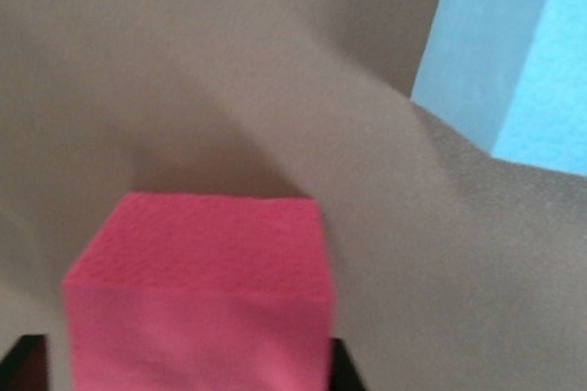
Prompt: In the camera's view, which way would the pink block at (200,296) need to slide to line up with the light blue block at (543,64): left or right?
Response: right

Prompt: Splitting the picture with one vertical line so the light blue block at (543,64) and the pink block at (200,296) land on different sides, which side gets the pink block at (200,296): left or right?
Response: left

